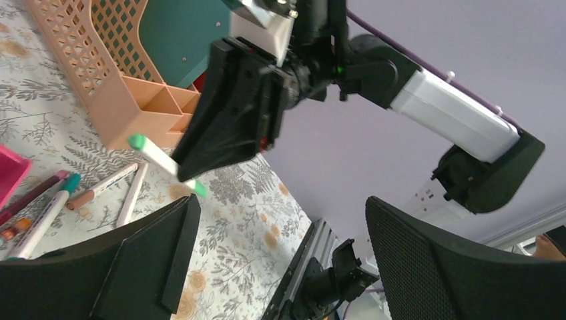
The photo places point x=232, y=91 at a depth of 0.252 m.
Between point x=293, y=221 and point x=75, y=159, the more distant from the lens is point x=293, y=221.
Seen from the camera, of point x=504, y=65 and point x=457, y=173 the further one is point x=504, y=65.
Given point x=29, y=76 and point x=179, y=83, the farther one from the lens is point x=179, y=83.
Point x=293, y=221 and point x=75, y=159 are 0.494 m apart.
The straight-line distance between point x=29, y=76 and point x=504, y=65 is 0.903 m.
